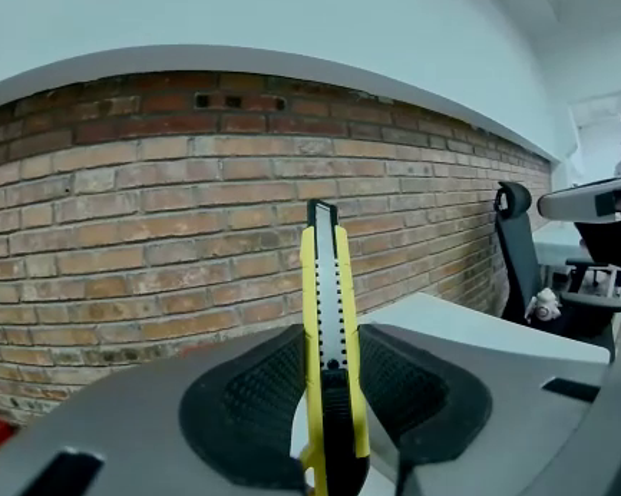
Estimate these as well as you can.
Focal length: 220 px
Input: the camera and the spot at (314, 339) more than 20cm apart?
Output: nope
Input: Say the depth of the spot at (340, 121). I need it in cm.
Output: 53.9cm
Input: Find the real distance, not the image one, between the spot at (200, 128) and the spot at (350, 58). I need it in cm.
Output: 38.3cm
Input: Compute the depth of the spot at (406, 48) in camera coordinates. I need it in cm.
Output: 42.6cm
